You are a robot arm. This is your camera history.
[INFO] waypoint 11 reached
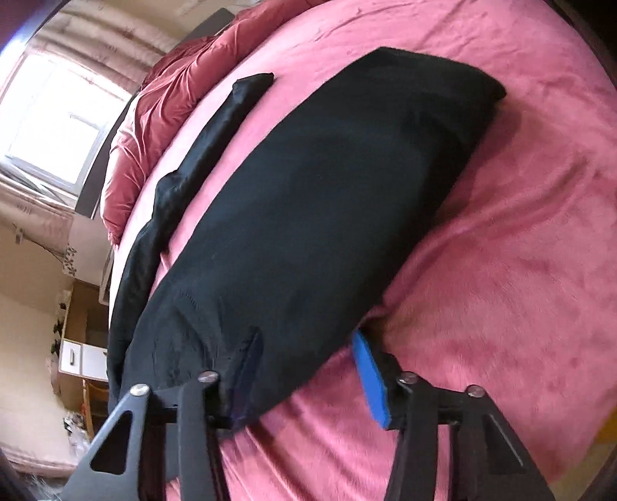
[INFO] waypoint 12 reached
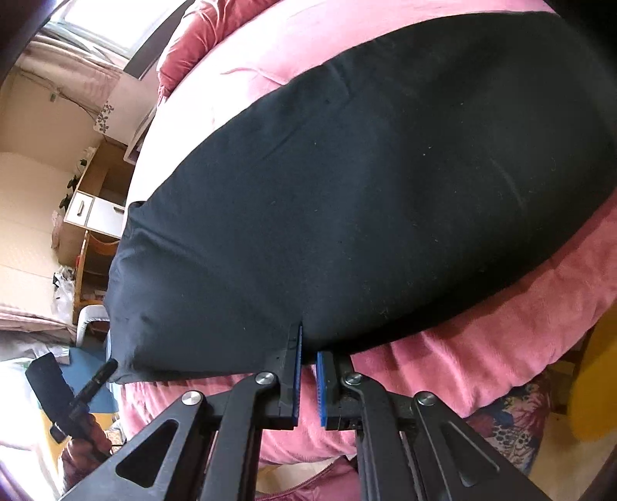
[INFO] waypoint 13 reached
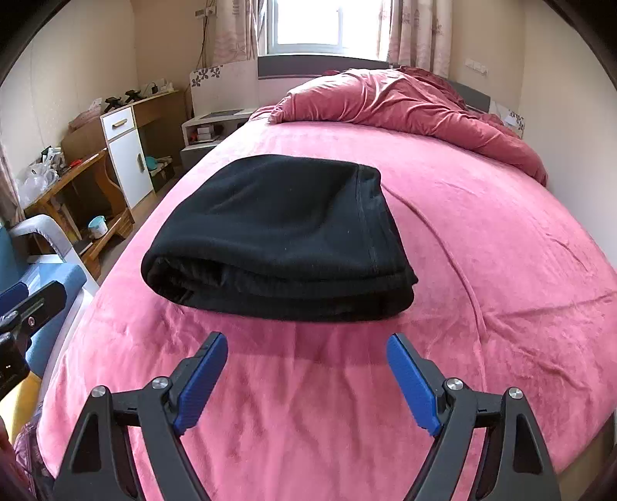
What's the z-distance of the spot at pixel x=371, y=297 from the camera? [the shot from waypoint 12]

Estimated at 10.8cm.

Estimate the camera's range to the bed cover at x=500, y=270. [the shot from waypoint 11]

About 8.1cm.

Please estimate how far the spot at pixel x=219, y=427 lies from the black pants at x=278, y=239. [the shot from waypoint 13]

They're about 17.6cm apart.

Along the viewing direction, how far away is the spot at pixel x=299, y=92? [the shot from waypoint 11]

Depth: 22.3cm.

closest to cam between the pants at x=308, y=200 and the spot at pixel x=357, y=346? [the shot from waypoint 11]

Closer: the spot at pixel x=357, y=346

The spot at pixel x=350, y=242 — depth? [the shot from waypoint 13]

21.3cm.

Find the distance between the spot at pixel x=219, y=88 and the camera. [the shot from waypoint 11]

Maybe 58.0cm.

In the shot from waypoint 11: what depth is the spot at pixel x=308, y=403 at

12.0cm from the camera.

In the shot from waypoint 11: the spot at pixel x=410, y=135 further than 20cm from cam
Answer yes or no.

No

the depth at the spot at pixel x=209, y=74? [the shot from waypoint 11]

The depth is 69.9cm.

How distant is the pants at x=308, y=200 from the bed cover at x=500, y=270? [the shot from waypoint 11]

Looks like 11.2cm.

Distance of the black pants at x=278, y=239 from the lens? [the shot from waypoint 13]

I'd estimate 21.5cm.

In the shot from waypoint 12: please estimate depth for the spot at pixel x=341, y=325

The depth is 11.2cm.

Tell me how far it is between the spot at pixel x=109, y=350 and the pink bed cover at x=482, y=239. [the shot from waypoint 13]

About 58.0cm.

